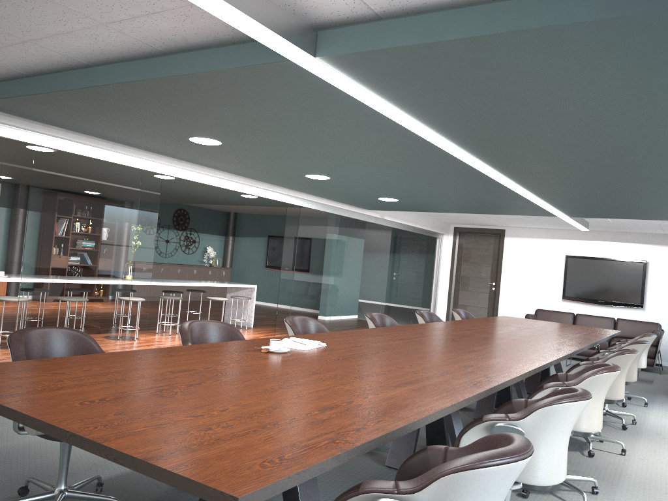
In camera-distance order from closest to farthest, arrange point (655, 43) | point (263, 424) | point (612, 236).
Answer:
1. point (263, 424)
2. point (655, 43)
3. point (612, 236)

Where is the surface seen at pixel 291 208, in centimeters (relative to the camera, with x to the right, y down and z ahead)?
(-54, -54, 739)

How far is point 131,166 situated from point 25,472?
3045 millimetres

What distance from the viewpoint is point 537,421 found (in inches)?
86.5

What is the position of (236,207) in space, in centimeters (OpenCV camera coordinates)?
(-218, -97, 1293)

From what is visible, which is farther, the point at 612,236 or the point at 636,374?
the point at 612,236

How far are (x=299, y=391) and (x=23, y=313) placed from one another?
11.0ft

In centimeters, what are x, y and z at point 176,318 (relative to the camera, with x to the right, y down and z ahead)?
(-265, 115, 974)

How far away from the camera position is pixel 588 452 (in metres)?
4.05

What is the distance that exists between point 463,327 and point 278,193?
9.75ft

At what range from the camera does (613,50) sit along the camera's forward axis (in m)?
2.08

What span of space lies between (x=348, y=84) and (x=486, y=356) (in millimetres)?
1814

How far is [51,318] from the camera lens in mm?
4721

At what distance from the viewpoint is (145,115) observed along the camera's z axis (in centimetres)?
382

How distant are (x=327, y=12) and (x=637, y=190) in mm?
3637

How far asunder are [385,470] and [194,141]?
2813 millimetres

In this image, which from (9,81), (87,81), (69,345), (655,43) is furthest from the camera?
(9,81)

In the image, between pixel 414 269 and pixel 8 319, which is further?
pixel 414 269

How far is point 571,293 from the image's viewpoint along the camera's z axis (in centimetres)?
1037

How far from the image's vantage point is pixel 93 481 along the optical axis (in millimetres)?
2834

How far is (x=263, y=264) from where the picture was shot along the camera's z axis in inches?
563

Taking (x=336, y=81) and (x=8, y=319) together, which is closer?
(x=336, y=81)

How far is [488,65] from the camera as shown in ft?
7.69
